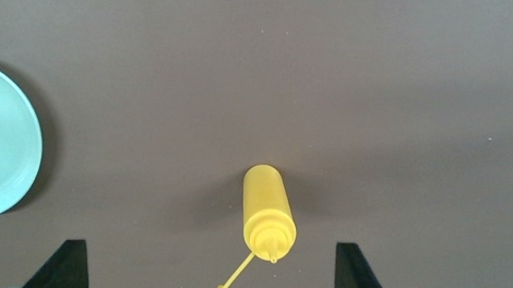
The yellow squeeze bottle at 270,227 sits 22.2 centimeters from the gripper's fingertips.
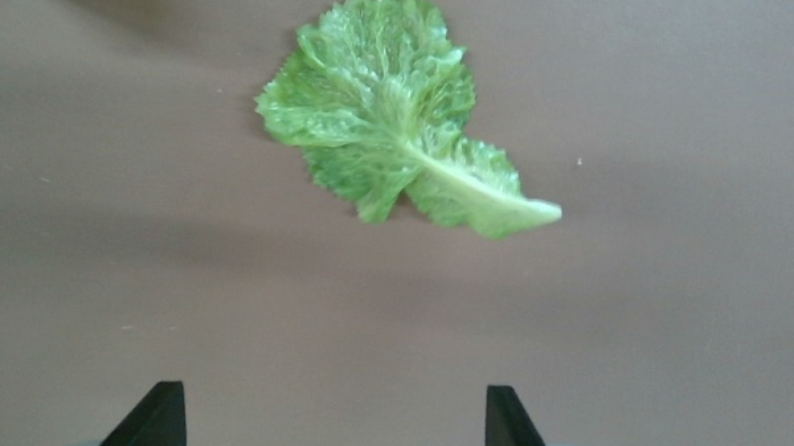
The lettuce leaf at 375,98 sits 16.6 centimeters from the gripper's fingertips.
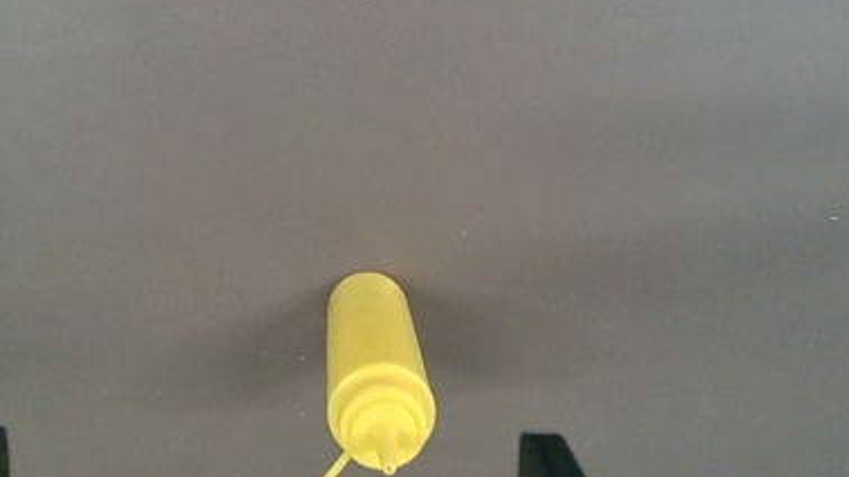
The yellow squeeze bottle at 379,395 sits 22.0 centimeters from the gripper's fingertips.
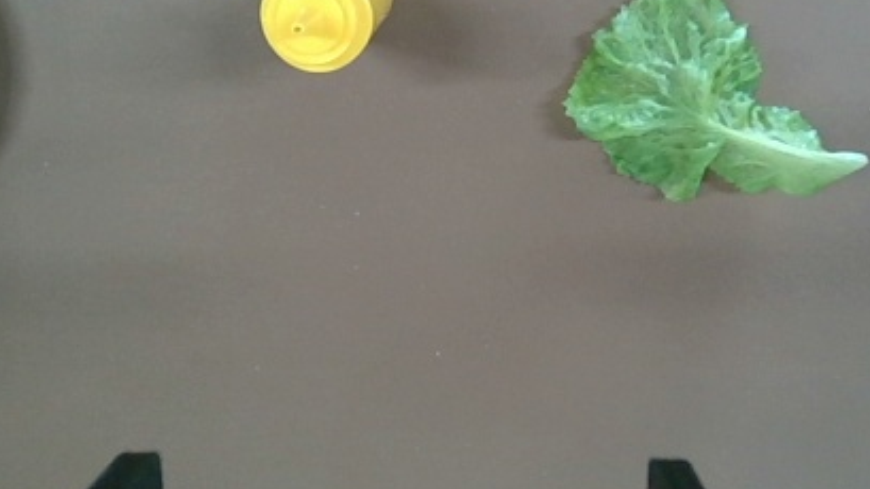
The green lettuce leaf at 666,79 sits 36.3 centimeters from the gripper's fingertips.
